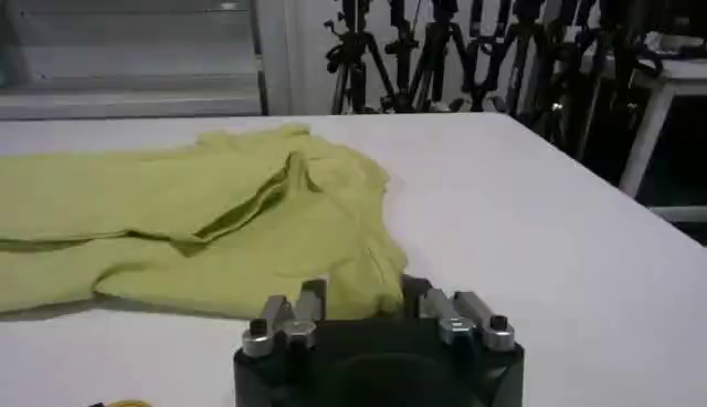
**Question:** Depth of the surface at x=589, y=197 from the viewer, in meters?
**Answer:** Around 0.346 meters.

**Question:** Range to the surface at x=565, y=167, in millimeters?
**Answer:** Around 407 millimeters.

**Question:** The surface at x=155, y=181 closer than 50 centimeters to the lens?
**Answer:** Yes.

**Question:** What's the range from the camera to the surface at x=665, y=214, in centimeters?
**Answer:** Around 129.8 centimeters.

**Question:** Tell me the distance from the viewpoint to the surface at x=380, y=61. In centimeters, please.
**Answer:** Around 112.6 centimeters.

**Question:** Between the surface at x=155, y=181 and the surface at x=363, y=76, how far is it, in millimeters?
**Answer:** Around 750 millimeters.

